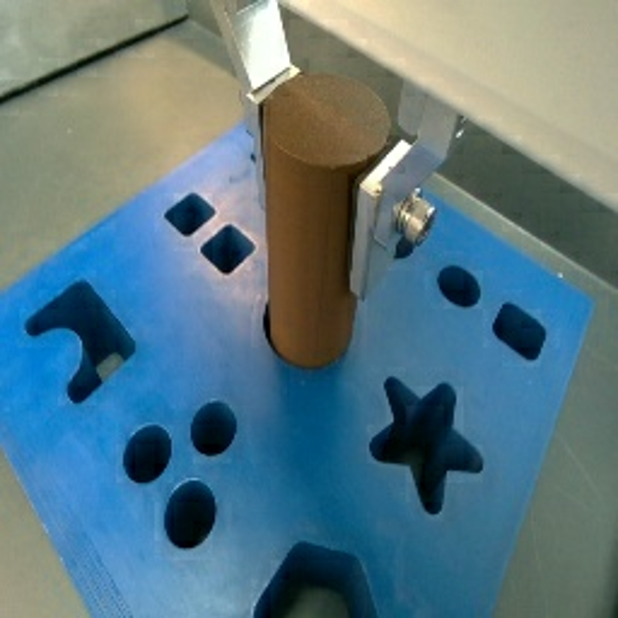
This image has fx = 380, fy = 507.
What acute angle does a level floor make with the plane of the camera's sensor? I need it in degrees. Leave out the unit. 39
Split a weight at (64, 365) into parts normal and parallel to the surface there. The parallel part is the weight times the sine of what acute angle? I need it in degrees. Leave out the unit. 0
